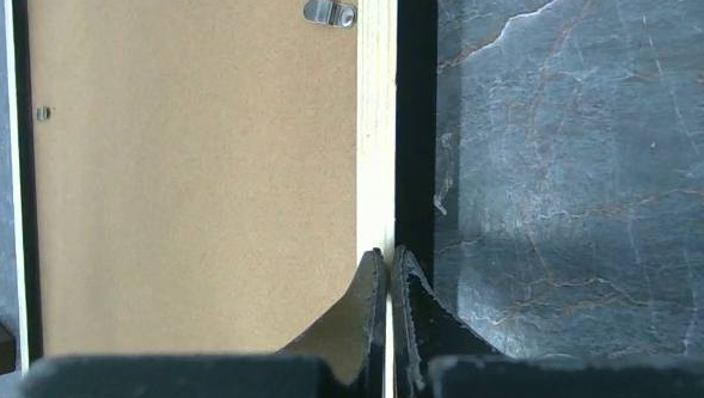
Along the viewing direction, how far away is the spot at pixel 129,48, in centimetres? Roughly 27.3 centimetres.
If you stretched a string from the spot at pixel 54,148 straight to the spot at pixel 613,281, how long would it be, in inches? Roughly 13.5 inches.
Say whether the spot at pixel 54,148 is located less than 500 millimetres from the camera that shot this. Yes.
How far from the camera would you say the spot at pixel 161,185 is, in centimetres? Roughly 25.8 centimetres.
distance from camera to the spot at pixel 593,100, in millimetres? Roughly 128 millimetres.
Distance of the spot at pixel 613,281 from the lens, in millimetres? Roughly 126 millimetres.
